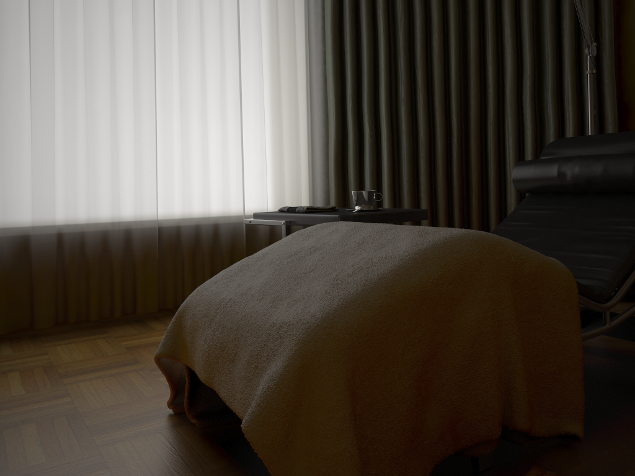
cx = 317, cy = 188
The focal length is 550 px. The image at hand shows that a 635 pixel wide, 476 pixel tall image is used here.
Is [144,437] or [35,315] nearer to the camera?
[144,437]

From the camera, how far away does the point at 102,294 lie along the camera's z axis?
2525mm

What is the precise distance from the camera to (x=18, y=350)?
2171 millimetres

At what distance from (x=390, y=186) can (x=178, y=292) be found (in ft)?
4.07

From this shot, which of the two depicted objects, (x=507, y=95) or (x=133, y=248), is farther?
(x=507, y=95)

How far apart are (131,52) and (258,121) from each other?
72 cm

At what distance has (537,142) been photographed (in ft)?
9.68

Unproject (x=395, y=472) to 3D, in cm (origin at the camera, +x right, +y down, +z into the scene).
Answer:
(15, 54, 104)

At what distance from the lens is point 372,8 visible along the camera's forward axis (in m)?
3.06

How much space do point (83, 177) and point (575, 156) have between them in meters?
2.06

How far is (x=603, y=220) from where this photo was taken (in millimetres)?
1795

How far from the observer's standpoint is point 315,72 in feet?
10.4

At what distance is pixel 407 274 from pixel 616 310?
1979 mm

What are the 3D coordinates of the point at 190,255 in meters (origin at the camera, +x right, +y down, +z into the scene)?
(-0.63, 0.33, 2.73)

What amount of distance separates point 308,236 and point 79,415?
0.81 m

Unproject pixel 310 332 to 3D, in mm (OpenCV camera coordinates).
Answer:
(-13, 257, 979)

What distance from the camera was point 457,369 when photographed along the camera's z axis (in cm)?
112

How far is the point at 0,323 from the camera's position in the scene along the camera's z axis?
2266mm

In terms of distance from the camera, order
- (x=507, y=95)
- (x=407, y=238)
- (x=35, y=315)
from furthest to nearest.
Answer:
(x=507, y=95), (x=35, y=315), (x=407, y=238)

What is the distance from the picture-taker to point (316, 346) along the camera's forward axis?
96 cm

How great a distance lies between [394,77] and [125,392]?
213 cm

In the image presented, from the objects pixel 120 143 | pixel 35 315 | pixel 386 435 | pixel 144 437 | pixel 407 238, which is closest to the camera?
pixel 386 435

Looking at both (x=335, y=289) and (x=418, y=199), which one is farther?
(x=418, y=199)
